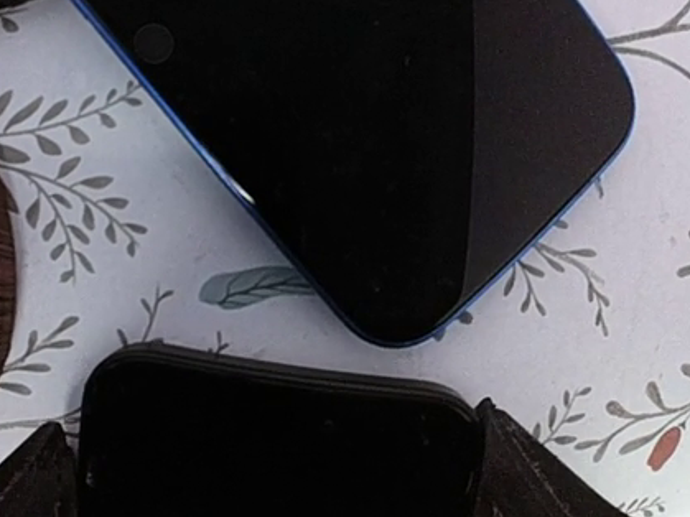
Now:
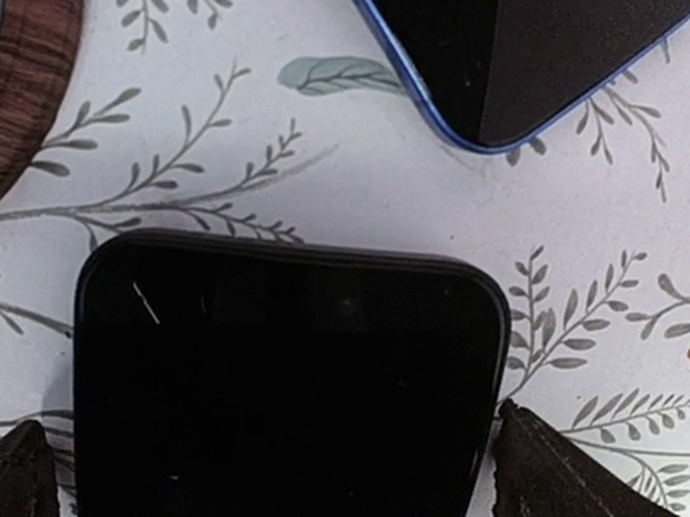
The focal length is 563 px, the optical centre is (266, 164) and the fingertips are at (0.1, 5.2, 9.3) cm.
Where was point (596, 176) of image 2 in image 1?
[529, 331]
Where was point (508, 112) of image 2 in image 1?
[424, 304]
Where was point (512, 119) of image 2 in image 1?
[430, 308]
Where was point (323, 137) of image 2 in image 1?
[250, 344]
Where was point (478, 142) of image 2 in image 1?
[395, 339]
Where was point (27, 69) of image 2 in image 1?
out of view
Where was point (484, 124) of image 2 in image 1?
[400, 321]
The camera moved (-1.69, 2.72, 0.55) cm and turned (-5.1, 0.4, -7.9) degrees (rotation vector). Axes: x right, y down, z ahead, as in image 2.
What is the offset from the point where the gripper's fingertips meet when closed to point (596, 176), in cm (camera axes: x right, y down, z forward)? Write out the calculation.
In image 1: (529, 331)
Lens distortion: too large to triangulate
Depth ≈ 9.3 cm
Right of the camera ≈ 6.2 cm
Down from the camera ≈ 0.2 cm
Offset = (right, down, depth) - fingertips = (6.2, 0.2, 9.3) - (0.1, 5.2, 9.3) = (6.1, -5.0, 0.0) cm
Between the fingers? no
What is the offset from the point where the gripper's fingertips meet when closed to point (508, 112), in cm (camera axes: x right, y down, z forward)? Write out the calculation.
In image 1: (424, 304)
Lens distortion: large, but it has little effect on this depth
Corrected for the turn = (424, 304) rotated by (5.1, -0.4, 7.9) degrees = (400, 271)
Disparity in y = 271 - 112 = 159 px
Pixels from centre = 271 - 164 = 107 px
Depth = (focal length × move down - pixels from centre × move ahead) / disparity = (563 × 2.72 - 107 × 0.55) / 159 = (1531.36 - 58.85) / 159 = 1472.51 / 159 = 9.3 cm
Right of the camera ≈ 4.2 cm
Down from the camera ≈ -0.9 cm
Offset = (right, down, depth) - fingertips = (4.2, -0.9, 9.3) - (0.1, 5.2, 9.3) = (4.1, -6.1, 0.0) cm
Between the fingers? no
